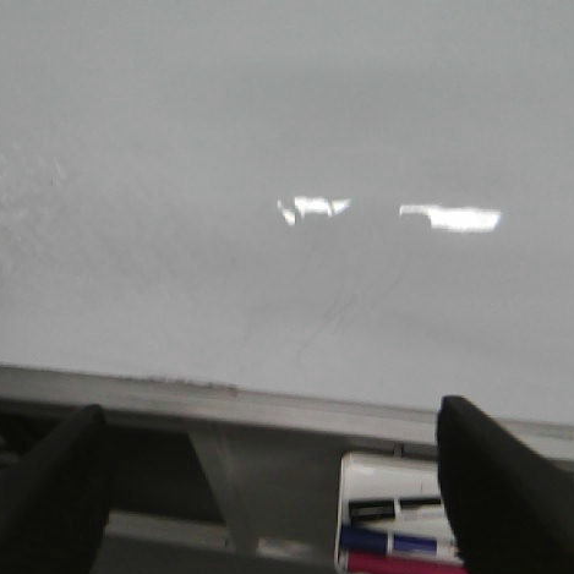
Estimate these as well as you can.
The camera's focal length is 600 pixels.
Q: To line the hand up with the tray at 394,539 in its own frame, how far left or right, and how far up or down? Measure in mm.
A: Right: 86 millimeters / down: 235 millimeters.
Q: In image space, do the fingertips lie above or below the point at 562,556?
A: Above.
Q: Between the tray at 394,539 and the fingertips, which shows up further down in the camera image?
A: The tray at 394,539.
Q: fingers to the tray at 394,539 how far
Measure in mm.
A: 333 millimeters.
